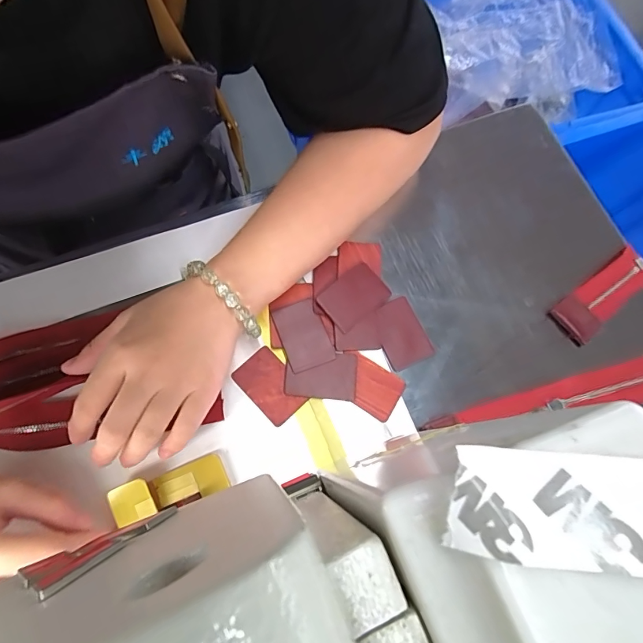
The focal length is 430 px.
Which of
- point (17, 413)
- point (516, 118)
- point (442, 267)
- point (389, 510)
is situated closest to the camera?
point (389, 510)

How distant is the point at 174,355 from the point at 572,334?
0.986 feet

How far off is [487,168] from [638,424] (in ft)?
1.21

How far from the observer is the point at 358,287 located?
0.34 m

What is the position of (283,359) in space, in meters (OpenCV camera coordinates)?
(-0.029, 0.029, 0.315)

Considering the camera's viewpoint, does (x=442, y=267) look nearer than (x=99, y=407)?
No

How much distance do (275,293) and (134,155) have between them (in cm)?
13.0

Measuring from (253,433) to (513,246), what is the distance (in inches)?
10.44

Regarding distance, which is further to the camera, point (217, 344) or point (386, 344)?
point (386, 344)

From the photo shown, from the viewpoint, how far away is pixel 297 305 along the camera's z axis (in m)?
0.33

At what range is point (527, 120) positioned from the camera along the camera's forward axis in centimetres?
40.6

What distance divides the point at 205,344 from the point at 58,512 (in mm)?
130

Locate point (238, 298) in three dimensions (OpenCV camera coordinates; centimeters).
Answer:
(-5.6, -1.5, 28.3)

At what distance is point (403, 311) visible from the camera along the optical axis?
340 millimetres

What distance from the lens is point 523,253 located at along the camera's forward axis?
1.227 ft

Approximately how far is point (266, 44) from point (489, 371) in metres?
0.27

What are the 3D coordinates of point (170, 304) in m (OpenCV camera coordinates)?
(-0.099, -0.011, 0.272)

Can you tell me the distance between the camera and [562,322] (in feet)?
1.16

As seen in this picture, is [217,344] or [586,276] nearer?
[217,344]

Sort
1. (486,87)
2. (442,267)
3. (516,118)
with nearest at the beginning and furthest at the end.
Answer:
(442,267)
(516,118)
(486,87)

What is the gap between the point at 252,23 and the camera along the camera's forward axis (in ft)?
0.72

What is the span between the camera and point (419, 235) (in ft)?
1.20

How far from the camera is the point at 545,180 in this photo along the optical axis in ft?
1.30
